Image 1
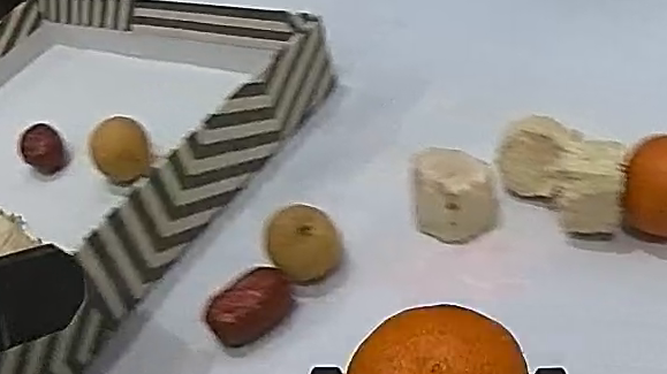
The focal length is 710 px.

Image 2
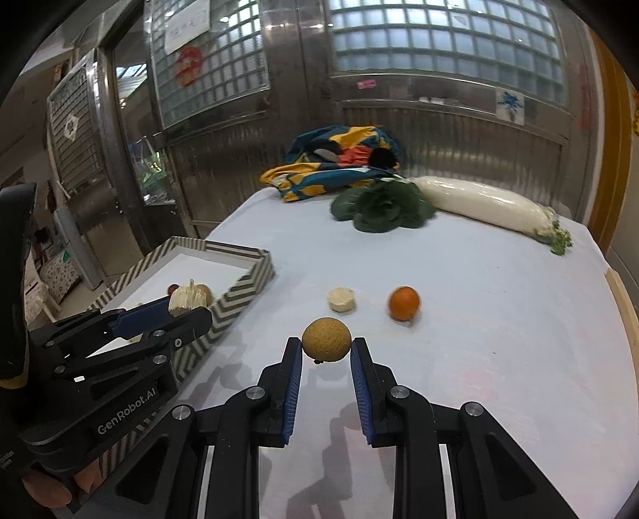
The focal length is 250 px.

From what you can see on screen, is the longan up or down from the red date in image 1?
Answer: up
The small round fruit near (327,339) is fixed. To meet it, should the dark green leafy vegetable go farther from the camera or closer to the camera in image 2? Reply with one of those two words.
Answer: closer
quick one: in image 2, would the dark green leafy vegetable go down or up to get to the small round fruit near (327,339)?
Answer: down
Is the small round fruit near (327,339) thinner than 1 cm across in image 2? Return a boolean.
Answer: false
